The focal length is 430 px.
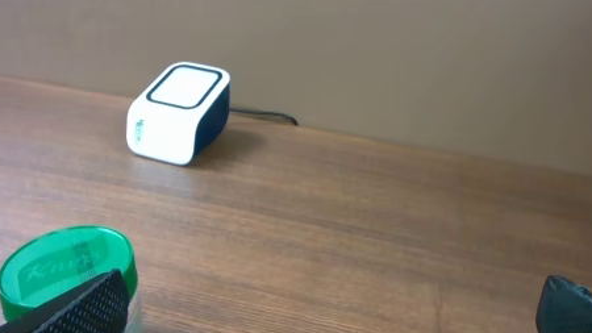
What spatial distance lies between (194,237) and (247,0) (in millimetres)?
338

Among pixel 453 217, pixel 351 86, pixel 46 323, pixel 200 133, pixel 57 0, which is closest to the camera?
pixel 46 323

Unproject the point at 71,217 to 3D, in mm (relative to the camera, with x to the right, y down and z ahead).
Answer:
(-207, 47, 417)

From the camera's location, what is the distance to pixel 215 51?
2.035ft

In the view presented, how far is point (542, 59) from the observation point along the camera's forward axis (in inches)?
20.45

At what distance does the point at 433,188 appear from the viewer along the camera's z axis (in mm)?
508

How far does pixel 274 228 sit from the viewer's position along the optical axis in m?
0.421

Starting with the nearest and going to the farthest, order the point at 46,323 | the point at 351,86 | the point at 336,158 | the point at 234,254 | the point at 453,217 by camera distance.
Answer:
the point at 46,323 < the point at 234,254 < the point at 453,217 < the point at 336,158 < the point at 351,86

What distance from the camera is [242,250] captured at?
391mm

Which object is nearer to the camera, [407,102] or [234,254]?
[234,254]

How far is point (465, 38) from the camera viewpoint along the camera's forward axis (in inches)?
20.88

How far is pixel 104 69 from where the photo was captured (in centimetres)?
67.5

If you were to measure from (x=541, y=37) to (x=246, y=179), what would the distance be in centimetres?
40.8

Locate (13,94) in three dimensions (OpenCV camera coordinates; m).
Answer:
(-0.414, -0.108, 0.657)

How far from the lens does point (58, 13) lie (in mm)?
649

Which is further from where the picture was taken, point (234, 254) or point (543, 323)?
point (234, 254)

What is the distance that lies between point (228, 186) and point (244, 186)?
0.056 feet

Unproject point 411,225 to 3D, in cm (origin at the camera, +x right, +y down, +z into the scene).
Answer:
(12.0, 6.1, 44.0)

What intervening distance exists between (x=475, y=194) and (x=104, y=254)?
41.3 centimetres

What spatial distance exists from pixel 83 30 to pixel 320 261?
519 millimetres

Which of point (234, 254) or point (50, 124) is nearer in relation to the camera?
point (234, 254)

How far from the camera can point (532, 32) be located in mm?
507

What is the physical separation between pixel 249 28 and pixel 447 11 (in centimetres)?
26.9
